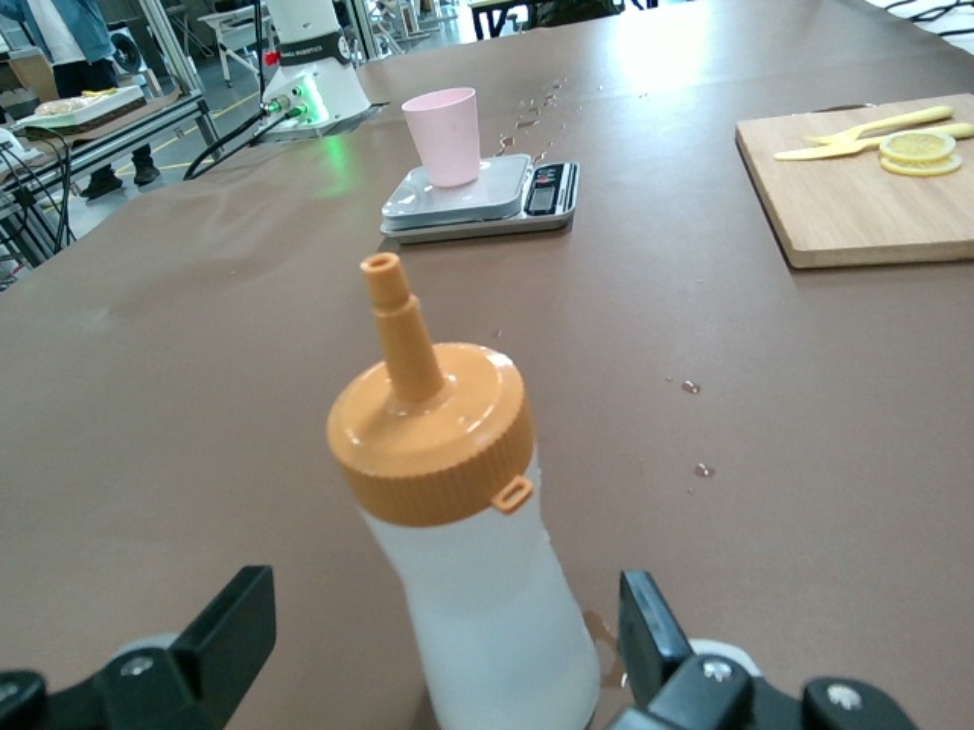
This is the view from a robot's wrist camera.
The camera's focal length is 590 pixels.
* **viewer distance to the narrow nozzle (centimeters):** 14.1
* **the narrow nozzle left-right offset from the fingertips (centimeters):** 0.8 to the left
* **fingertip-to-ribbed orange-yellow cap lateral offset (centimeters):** 0.3 to the left
